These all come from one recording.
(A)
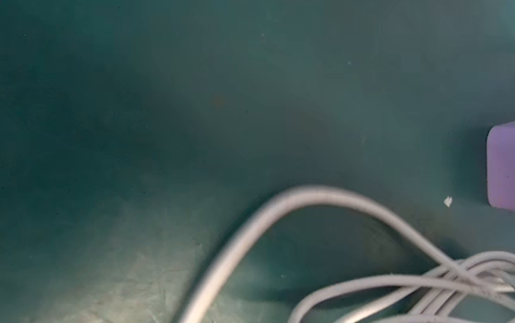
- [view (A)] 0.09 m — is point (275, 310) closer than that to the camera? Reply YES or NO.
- NO
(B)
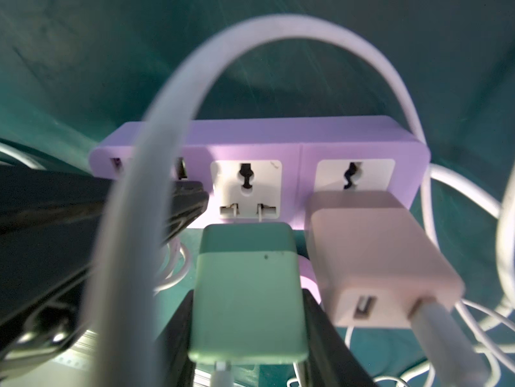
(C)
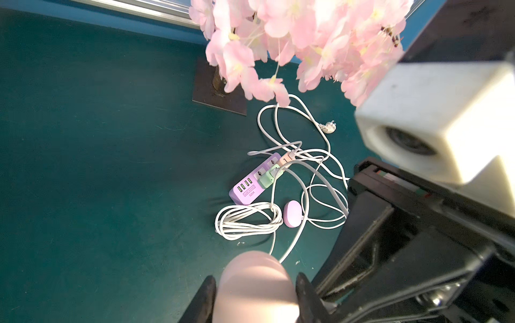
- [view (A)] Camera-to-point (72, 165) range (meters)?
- around 0.132 m
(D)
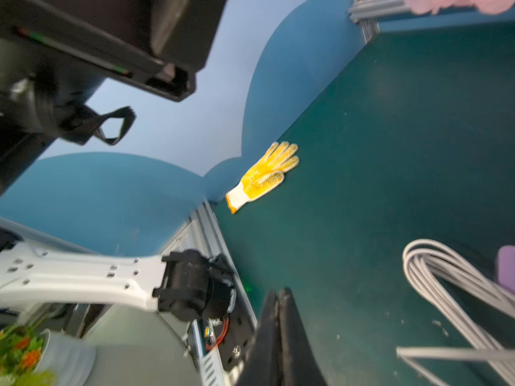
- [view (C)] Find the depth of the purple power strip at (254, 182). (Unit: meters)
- around 0.398 m
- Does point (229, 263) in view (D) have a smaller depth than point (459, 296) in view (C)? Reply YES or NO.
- NO
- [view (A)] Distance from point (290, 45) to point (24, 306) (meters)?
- around 0.119 m
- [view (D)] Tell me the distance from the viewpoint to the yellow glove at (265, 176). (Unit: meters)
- around 0.577 m
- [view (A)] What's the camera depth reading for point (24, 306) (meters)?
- around 0.131 m
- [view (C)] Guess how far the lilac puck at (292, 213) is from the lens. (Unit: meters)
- around 0.419 m
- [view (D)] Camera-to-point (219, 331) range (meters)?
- around 0.408 m
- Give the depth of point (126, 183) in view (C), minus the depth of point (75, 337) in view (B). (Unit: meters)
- 0.257 m
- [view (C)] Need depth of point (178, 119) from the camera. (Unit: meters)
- around 0.404 m
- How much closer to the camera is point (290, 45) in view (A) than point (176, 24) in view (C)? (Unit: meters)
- 0.282 m
